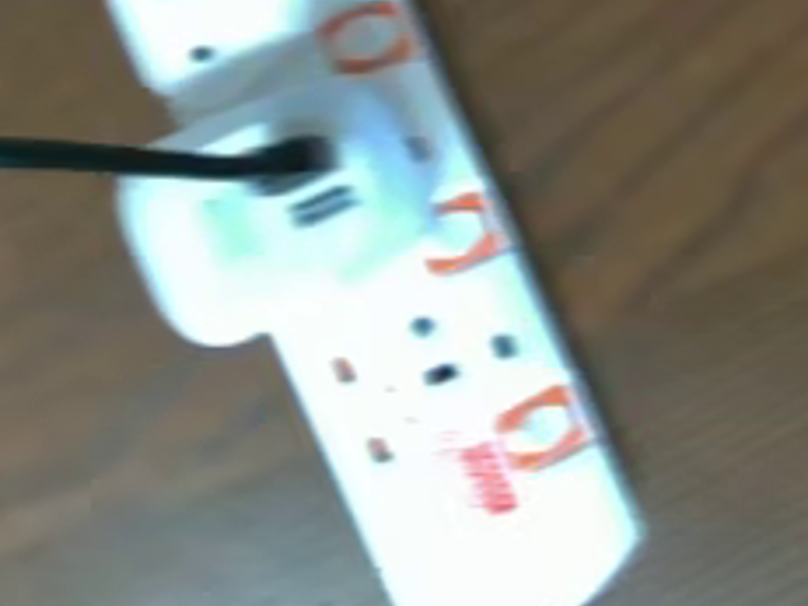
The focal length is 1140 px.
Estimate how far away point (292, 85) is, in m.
0.289
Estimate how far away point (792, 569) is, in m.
0.314
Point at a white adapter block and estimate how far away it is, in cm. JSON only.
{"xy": [362, 264], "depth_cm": 26.4}
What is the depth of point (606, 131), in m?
0.313
